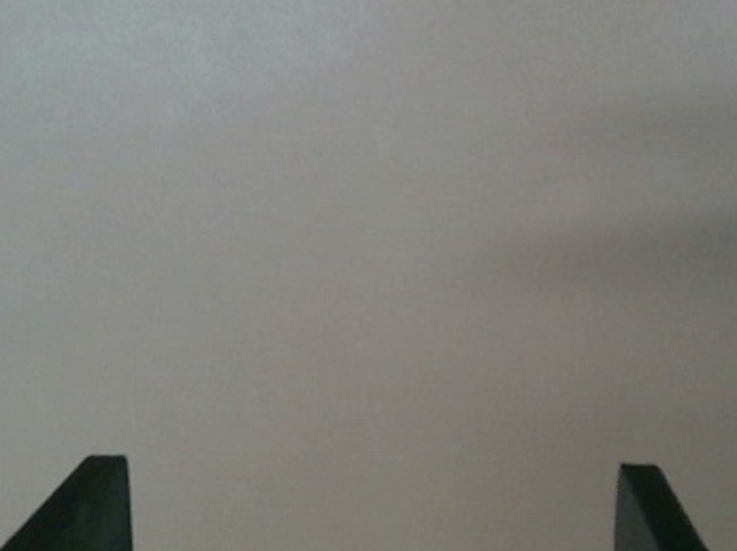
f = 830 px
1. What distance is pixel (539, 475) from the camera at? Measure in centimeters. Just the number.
62.1
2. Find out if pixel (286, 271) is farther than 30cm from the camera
Yes
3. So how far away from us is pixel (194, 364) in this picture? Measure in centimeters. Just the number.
62.8
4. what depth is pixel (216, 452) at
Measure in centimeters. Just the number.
64.3
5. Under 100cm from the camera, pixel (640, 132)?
Yes
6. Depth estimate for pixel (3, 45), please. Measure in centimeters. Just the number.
58.3
